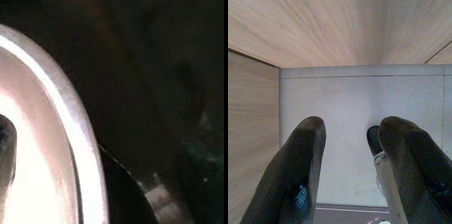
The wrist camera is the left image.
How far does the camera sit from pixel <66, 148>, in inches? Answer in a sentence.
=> From the lens, pixel <66, 148> is about 3.9 in away.
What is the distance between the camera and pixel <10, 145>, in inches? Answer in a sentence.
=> Seen from the camera, pixel <10, 145> lies at a depth of 3.5 in.
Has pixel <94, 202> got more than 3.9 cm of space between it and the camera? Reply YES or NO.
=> YES
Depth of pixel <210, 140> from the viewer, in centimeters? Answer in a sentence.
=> Pixel <210, 140> is at a depth of 8.7 cm.
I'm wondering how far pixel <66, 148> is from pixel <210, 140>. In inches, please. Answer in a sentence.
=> Pixel <210, 140> and pixel <66, 148> are 1.3 in apart.
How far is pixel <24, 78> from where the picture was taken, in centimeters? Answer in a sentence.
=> In camera coordinates, pixel <24, 78> has a depth of 12.4 cm.
